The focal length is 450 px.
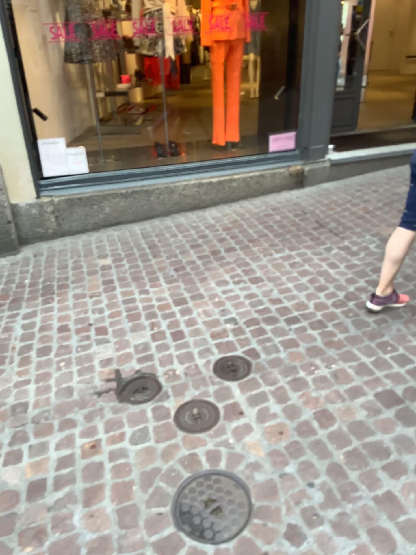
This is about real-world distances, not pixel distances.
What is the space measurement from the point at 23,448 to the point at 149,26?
3.38 m

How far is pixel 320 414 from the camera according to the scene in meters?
1.99

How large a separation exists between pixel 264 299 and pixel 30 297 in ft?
5.23

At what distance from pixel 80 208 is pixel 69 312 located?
1325 mm

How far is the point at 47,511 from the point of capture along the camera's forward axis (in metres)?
1.68

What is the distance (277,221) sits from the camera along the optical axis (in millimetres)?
3883

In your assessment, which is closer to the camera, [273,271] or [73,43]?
[273,271]

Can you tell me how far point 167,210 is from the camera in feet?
13.6

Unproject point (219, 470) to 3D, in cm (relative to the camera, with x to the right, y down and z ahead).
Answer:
(5, 79, 179)

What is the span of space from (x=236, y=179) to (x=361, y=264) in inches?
65.3

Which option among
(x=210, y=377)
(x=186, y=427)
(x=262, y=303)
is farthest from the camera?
(x=262, y=303)

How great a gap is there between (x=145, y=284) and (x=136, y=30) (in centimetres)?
217

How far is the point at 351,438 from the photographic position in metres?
1.85

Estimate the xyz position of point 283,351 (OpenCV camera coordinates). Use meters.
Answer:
(0.41, 0.42, 2.41)

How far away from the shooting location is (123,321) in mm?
2760

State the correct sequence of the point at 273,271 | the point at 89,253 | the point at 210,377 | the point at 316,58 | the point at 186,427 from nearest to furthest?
the point at 186,427 < the point at 210,377 < the point at 273,271 < the point at 89,253 < the point at 316,58

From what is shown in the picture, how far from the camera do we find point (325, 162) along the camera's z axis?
14.9ft

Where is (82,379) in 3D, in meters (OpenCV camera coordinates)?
(-0.64, 0.56, 2.33)

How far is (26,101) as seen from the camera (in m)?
3.54

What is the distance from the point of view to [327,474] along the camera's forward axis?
1.72 meters

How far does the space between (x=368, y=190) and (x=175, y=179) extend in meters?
1.83

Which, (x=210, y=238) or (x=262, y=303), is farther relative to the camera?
(x=210, y=238)

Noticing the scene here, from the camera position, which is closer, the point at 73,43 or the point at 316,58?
the point at 73,43
